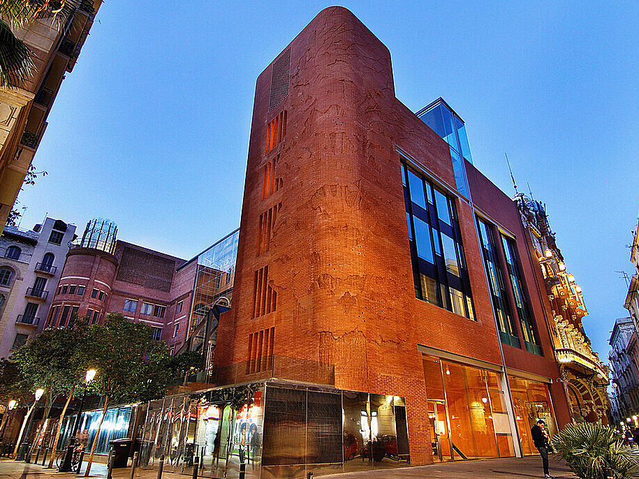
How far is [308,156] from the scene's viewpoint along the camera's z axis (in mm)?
21222

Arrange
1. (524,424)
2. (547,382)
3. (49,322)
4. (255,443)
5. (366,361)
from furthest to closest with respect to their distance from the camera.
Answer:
(49,322) → (547,382) → (524,424) → (366,361) → (255,443)

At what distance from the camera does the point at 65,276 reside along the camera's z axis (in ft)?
157

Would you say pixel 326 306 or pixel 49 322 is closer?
pixel 326 306

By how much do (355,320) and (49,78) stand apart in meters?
17.9

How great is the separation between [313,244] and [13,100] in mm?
12143

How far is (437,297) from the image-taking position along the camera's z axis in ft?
72.9

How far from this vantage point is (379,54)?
25.6 metres

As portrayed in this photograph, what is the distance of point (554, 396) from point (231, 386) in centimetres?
2730

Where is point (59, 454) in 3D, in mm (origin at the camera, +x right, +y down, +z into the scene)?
(-17383, 14341, 25860)

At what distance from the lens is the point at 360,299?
16.7 m

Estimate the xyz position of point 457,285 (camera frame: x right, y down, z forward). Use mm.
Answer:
(8892, 2981, 24335)

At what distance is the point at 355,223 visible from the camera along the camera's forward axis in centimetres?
1826

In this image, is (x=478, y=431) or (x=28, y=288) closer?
(x=478, y=431)

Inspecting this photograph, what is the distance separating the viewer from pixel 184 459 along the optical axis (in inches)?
557

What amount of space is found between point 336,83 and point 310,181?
636 centimetres

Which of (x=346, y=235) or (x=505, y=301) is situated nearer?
(x=346, y=235)

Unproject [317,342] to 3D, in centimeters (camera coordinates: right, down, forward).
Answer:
(-7, 438, 1624)

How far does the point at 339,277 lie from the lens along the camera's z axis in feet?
55.7

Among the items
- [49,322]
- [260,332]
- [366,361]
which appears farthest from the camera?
[49,322]

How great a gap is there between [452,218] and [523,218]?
1792 cm

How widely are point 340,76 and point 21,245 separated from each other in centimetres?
4715

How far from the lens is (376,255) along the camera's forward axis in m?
18.5
